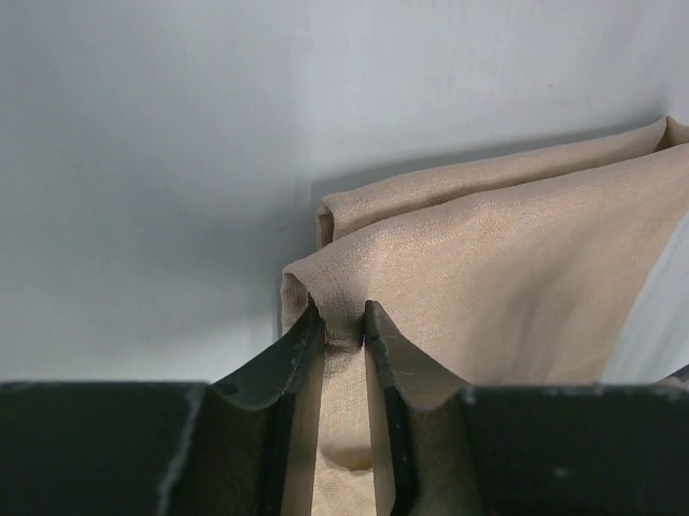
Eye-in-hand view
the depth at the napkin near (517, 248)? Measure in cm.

20.3 cm.

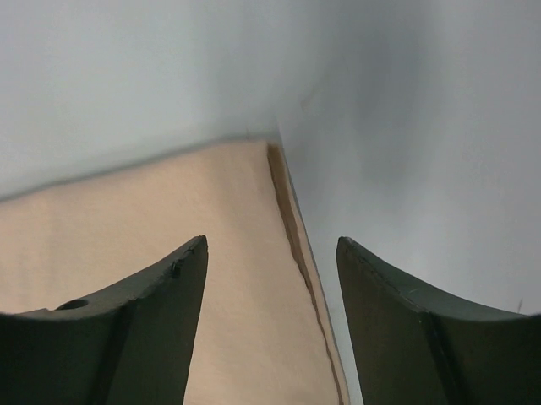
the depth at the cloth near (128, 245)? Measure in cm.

28.2 cm.

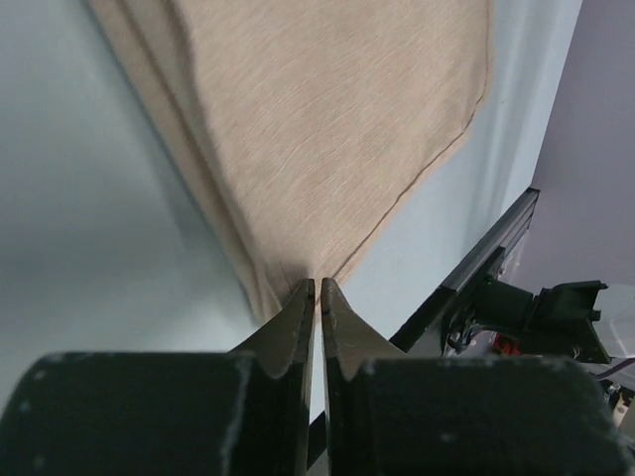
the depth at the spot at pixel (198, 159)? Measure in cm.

11.2 cm.

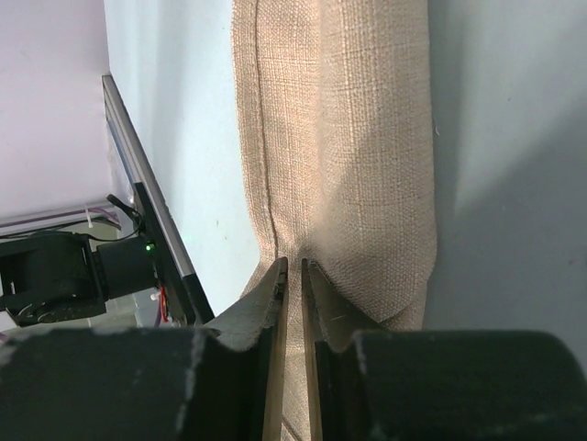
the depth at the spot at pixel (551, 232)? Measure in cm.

7.9 cm.

